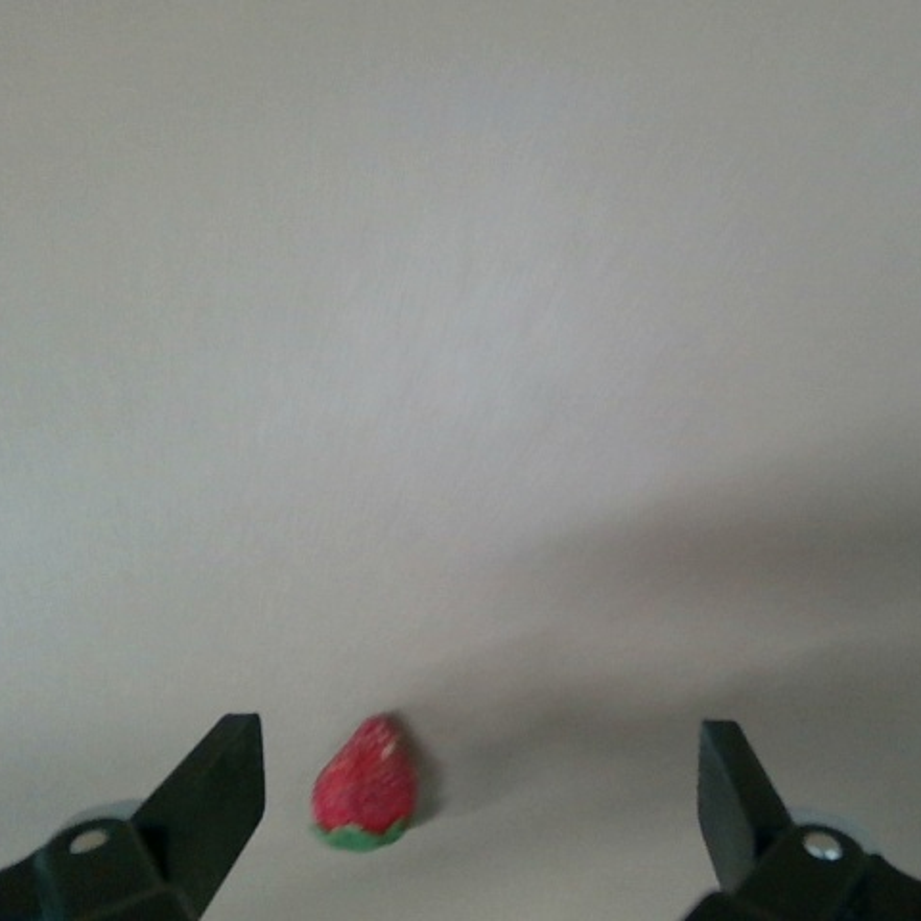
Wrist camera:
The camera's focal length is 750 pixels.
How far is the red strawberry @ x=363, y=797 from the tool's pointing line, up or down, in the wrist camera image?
Down 4.9 cm
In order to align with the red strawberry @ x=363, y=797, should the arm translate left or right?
Left
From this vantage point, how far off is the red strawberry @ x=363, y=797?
Roughly 22.5 cm
